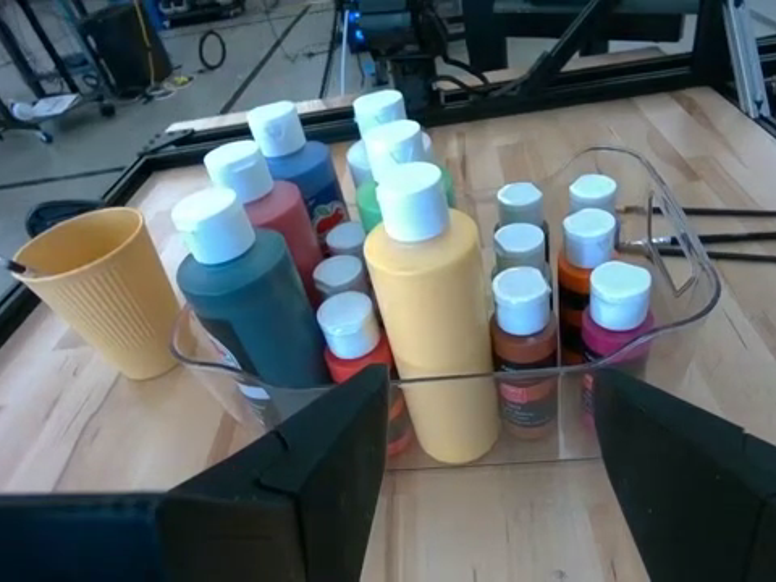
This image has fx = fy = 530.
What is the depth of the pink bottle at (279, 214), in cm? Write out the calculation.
Real size ≈ 7.6 cm
Edge pixels: (223, 145), (319, 263)
Apparent size = √((319 − 223)² + (263 − 145)²) = 152 px
Depth = focal length × real size / apparent size = 530 × 7.6 / 152 = 26.5 cm
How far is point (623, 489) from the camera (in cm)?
9.2
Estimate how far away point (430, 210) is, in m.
0.204
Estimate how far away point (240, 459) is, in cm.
6.7
